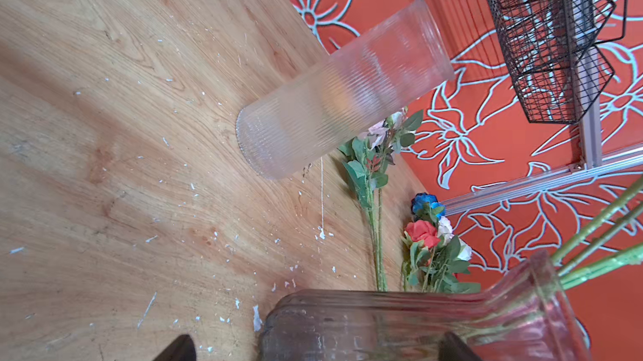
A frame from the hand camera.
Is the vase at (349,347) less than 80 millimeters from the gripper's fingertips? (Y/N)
N
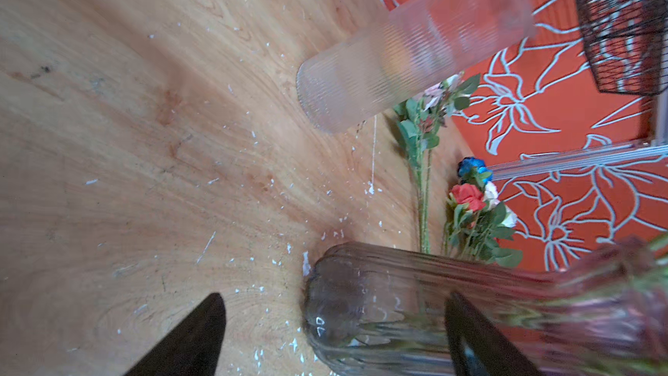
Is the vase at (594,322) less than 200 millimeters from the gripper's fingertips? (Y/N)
Y
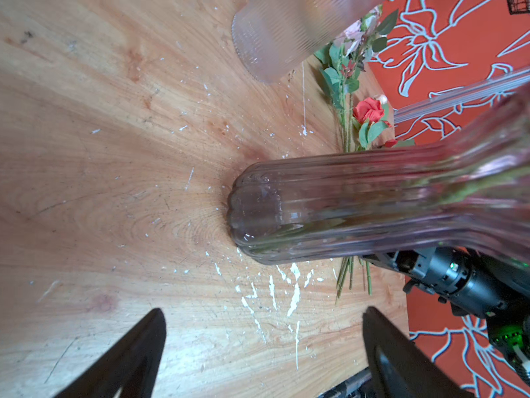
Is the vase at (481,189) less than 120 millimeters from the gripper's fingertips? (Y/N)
N
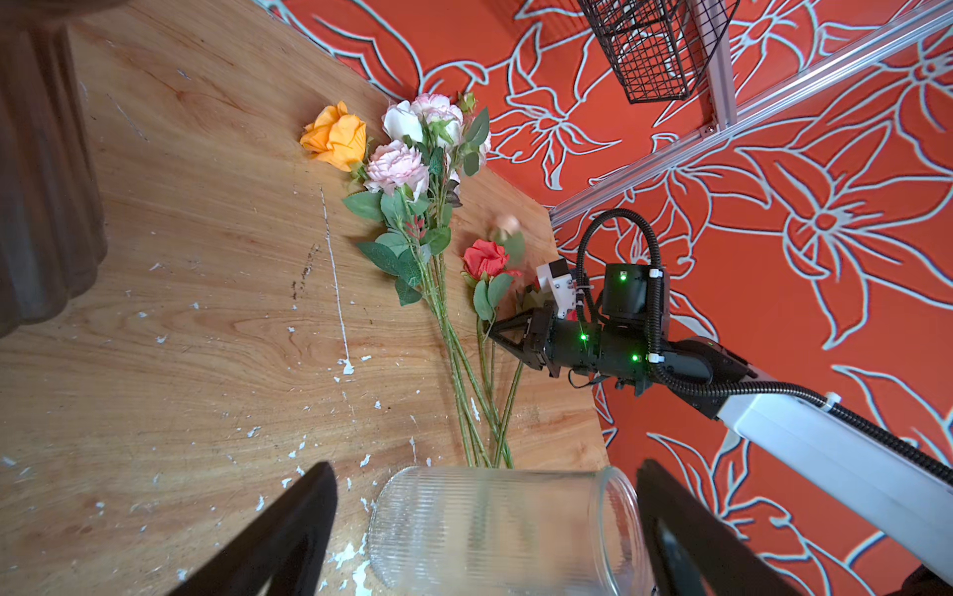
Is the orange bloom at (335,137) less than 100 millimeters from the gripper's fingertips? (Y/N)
N
